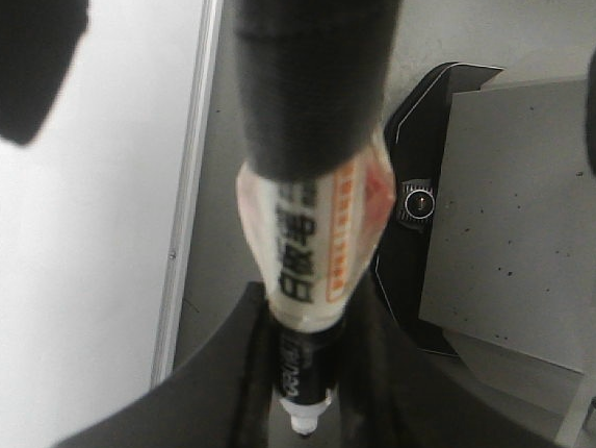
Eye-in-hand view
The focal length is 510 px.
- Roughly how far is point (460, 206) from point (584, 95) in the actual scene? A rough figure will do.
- Roughly 26 centimetres.
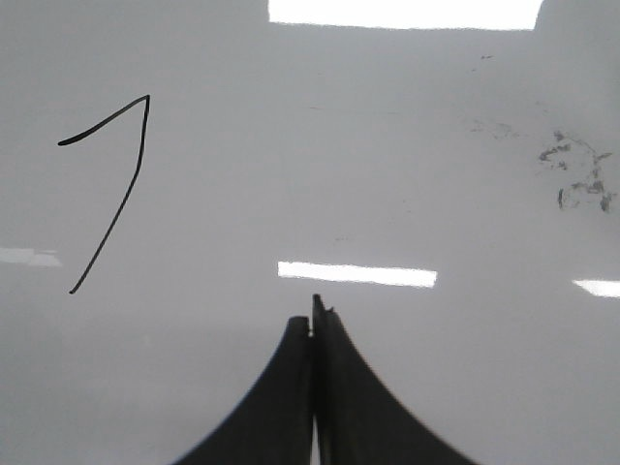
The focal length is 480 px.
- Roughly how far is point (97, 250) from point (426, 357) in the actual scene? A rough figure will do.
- Roughly 24 centimetres.
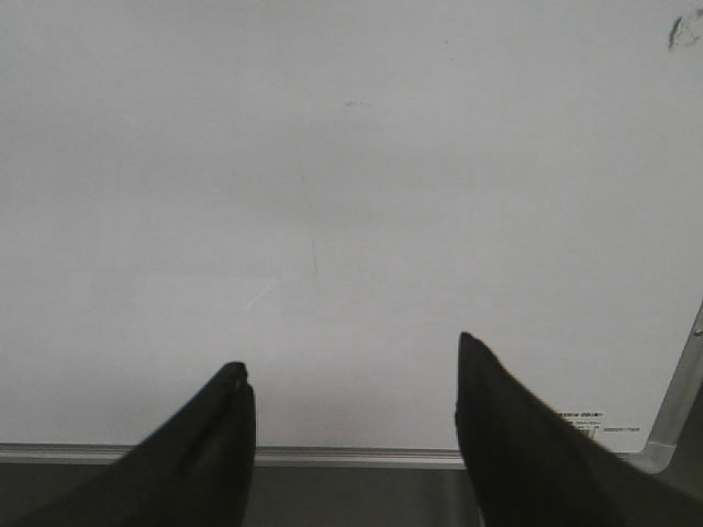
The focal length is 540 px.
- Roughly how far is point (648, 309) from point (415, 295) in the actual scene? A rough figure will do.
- Roughly 14 centimetres.
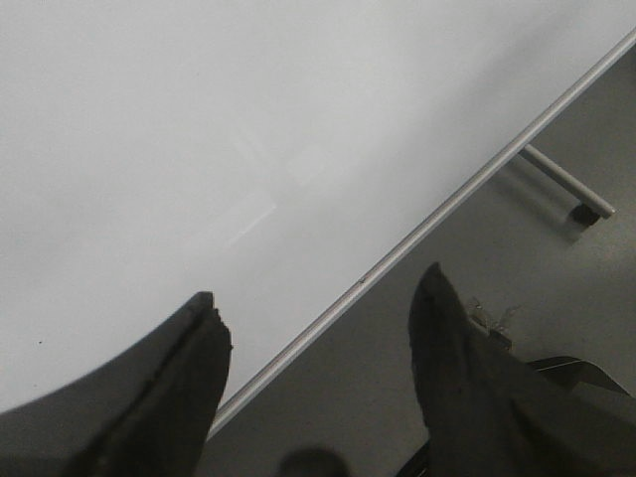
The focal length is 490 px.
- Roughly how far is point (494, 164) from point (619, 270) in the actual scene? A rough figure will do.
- Roughly 85 centimetres.
